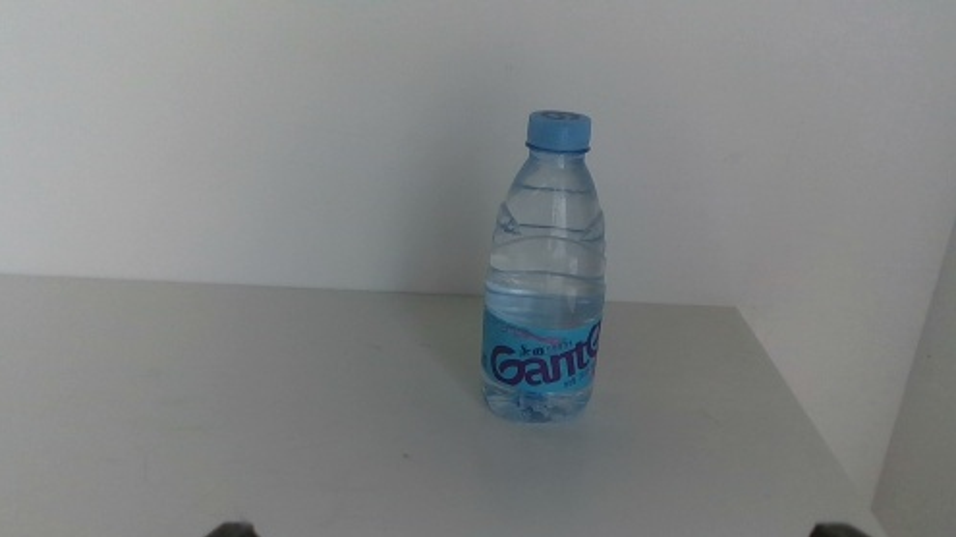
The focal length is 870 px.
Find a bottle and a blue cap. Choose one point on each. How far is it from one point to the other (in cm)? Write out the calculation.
Bottle: at (545, 259), depth ≈ 47.0 cm
Blue cap: at (559, 128), depth ≈ 45.9 cm
Offset in the image plane ≈ 6.8 cm
Depth offset = 47.0 - 45.9 = 1.1 cm
Total distance = sqrt(offset in the image plane^2 + depth offset^2) = sqrt(6.8^2 + 1.1^2) = 6.9 cm
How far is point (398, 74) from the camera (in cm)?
58.9
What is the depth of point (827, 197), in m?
0.648
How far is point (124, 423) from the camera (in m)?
0.471
